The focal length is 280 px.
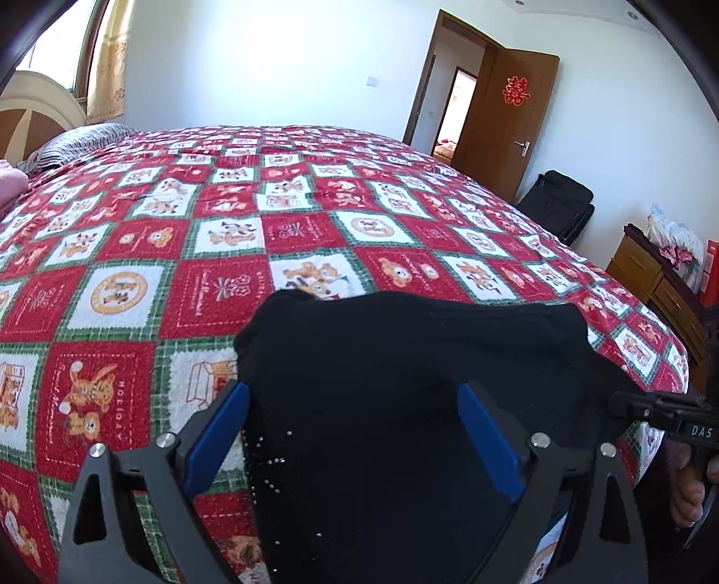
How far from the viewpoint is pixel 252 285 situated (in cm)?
20.8

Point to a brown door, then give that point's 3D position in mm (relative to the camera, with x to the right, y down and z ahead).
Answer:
(508,121), at (1487, -1749, 1845)

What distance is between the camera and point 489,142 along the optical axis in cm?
214.0

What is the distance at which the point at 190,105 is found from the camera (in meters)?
1.43

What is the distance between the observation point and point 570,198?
1528 mm

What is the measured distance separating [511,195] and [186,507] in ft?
9.04

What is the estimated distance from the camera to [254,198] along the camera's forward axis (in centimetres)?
35.0

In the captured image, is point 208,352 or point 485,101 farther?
point 485,101

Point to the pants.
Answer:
(405, 395)

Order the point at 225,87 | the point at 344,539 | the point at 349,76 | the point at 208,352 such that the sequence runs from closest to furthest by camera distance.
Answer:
the point at 344,539 → the point at 208,352 → the point at 225,87 → the point at 349,76

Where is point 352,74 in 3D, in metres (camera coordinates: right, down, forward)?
(0.008, -1.921, 1.671)

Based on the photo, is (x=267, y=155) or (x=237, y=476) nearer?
(x=237, y=476)

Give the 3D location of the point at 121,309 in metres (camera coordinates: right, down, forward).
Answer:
(-0.169, 0.002, 0.150)

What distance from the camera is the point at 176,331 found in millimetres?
156

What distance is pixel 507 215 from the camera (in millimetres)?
596

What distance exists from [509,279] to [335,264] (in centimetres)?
23.0

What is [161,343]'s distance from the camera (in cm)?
14.6

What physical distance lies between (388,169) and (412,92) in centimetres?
211.1

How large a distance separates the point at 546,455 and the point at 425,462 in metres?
0.07
